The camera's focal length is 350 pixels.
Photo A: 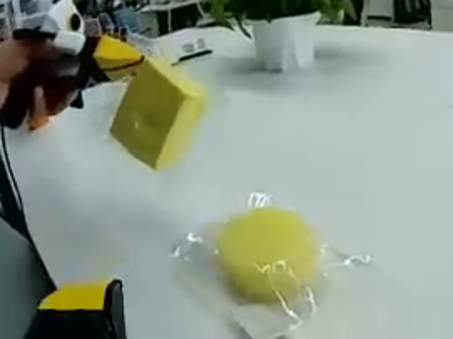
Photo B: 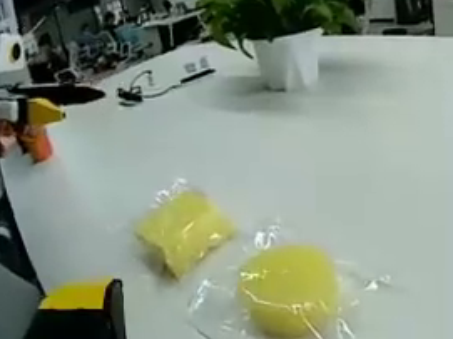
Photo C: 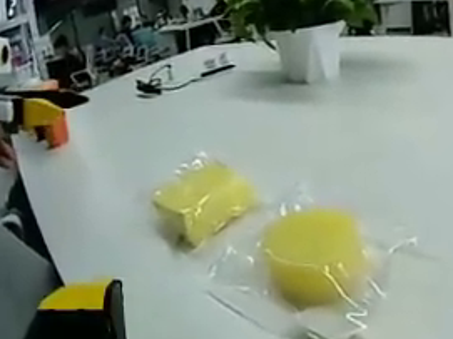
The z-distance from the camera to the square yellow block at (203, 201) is 357 mm.
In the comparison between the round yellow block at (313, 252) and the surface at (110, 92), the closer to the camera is the round yellow block at (313, 252).
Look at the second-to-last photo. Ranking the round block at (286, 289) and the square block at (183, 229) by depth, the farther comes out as the square block.
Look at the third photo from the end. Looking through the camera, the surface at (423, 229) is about 284 mm away.
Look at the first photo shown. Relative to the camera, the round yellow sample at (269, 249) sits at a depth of 267 mm.
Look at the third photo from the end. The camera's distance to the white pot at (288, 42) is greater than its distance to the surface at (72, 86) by 393 mm.
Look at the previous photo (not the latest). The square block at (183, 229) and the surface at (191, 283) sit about 56 mm from each other.
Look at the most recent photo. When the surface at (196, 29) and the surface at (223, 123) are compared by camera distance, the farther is the surface at (196, 29).
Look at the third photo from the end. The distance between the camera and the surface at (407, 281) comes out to 245 mm.
